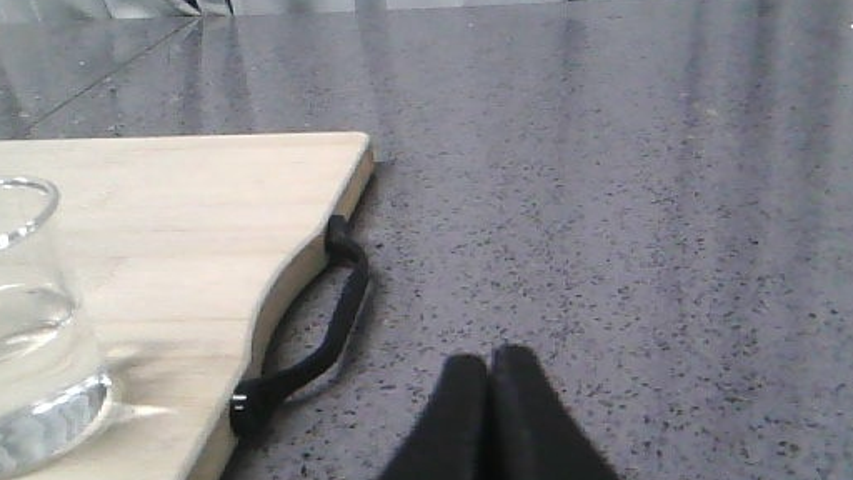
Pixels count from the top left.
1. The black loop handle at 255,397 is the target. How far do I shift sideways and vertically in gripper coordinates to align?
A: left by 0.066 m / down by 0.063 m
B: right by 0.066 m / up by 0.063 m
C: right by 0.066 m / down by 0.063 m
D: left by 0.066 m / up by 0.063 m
A
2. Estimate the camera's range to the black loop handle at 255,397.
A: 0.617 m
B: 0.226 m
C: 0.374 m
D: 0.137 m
B
